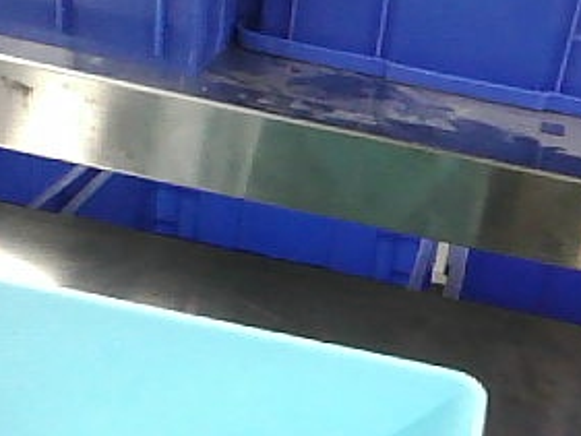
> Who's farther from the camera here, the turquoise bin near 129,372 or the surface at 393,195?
the surface at 393,195
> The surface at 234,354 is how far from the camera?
about 16 inches
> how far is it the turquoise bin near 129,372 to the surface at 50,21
about 14 inches
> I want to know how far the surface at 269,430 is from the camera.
about 17 inches
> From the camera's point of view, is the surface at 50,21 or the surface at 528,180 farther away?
the surface at 50,21
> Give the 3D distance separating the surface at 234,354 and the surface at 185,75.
about 12 inches
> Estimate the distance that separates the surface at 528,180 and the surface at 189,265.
about 9 inches
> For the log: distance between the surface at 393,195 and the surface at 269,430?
about 9 inches
